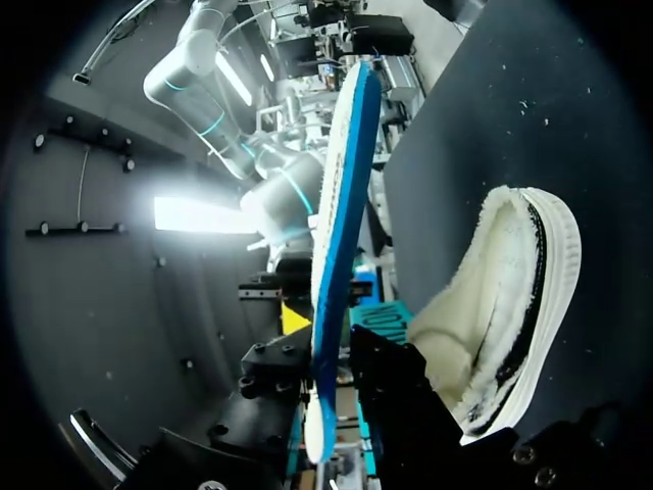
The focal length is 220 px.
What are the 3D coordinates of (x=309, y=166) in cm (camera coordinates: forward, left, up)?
(34.1, 3.8, 14.0)

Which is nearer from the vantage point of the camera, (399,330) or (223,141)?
(399,330)

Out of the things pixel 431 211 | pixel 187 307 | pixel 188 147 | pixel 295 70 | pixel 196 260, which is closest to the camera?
pixel 431 211

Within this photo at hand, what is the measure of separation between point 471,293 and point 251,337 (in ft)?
14.904

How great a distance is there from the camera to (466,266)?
14.3 centimetres

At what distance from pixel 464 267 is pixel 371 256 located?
3.940ft

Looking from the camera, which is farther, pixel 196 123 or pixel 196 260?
pixel 196 260

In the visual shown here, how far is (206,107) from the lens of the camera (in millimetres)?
385

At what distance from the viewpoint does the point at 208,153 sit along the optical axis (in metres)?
2.672

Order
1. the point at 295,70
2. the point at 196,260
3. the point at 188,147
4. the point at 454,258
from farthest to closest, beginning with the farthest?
the point at 196,260
the point at 188,147
the point at 295,70
the point at 454,258

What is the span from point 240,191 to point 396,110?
10.982ft

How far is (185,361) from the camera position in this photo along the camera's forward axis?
212.3 cm

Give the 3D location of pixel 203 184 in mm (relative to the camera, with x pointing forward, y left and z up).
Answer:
(2838, 2026, 1043)

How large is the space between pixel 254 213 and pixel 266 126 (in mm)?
5081

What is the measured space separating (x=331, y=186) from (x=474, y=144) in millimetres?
174

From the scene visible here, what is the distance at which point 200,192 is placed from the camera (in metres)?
2.777

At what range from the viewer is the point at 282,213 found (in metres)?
0.341

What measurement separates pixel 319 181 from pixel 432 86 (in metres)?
1.625

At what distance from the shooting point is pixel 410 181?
394mm

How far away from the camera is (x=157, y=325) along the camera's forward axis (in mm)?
1812

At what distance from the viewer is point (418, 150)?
0.317 meters

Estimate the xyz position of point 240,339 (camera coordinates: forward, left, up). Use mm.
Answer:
(3554, 1735, -1666)

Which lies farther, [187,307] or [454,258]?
[187,307]
